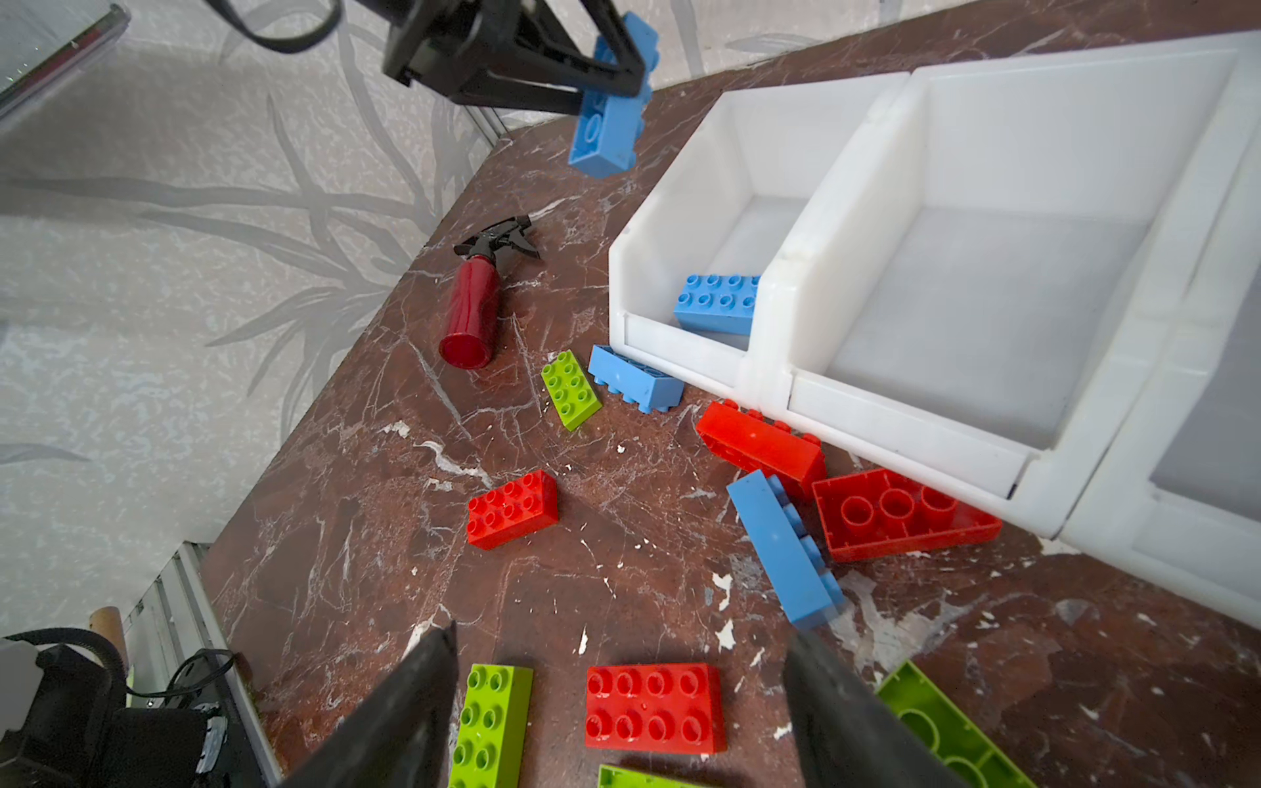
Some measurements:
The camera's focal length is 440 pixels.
In this photo, which edge of the green lego @ <496, 701> faces toward the blue lego @ <808, 589>: left or right? Right
Suppose the frame gets spun around a half turn. Would the green lego @ <496, 701> then be to the left or right of the blue lego @ <808, 589>? Right
